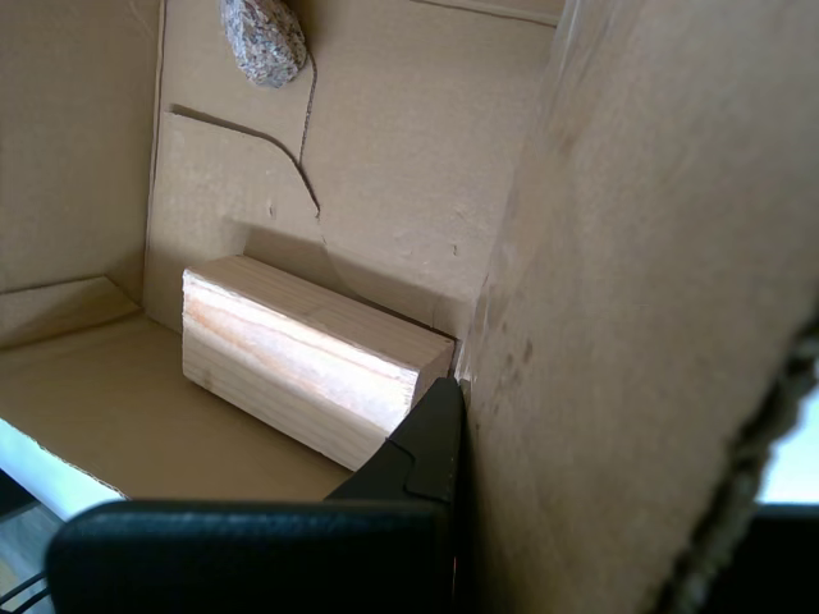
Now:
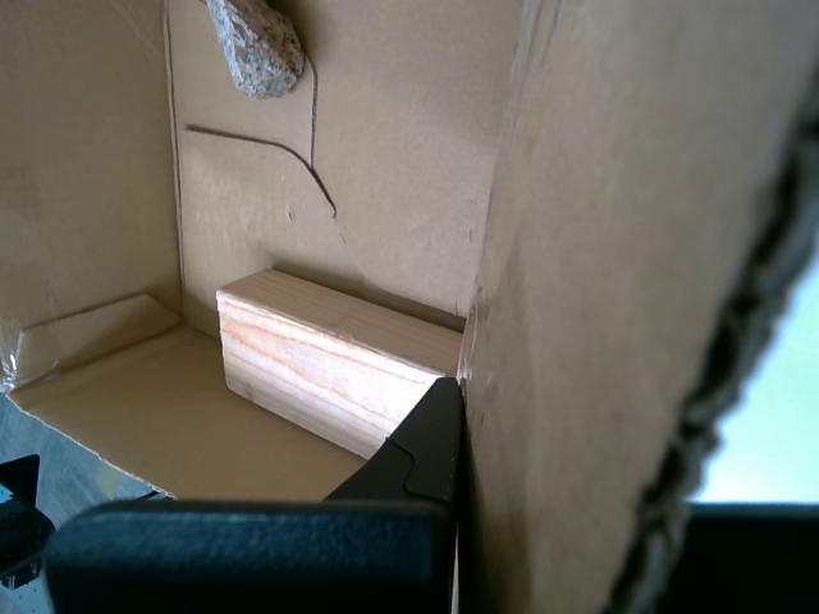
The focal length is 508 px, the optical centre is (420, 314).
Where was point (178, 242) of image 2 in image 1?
[146, 227]
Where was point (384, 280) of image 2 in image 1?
[361, 286]
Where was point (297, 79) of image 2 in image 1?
[298, 72]
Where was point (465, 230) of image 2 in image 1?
[449, 243]
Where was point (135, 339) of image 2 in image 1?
[86, 323]
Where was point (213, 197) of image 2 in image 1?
[190, 184]
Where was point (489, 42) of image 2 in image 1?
[493, 62]
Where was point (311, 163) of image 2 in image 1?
[299, 160]
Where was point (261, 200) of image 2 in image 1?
[242, 192]
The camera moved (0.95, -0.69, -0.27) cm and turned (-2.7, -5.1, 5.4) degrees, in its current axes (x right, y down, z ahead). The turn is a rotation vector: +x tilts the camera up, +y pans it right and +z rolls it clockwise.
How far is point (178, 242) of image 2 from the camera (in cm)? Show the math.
In image 1: (146, 227)
Lens distortion: small
Without the rotation = (146, 227) rotated by (2.7, 5.1, -5.4) degrees = (192, 230)
Parallax in x = 192 - 178 = 14 px
Pixels from centre = 192 - 420 = -228 px
Depth = (focal length * move right - pixels from centre * move ahead) / parallax = (508 * 0.95 - (-228) * (-0.27)) / 14 = (482.6 - 61.56) / 14 = 421.04 / 14 = 30.1 cm
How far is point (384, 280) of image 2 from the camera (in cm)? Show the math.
In image 1: (361, 286)
Lens distortion: small
Without the rotation = (361, 286) rotated by (2.7, 5.1, -5.4) degrees = (403, 266)
Parallax in x = 403 - 384 = 19 px
Pixels from centre = 403 - 420 = -17 px
Depth = (focal length * move right - pixels from centre * move ahead) / parallax = (508 * 0.95 - (-17) * (-0.27)) / 19 = (482.6 - 4.59) / 19 = 478.01 / 19 = 25.2 cm
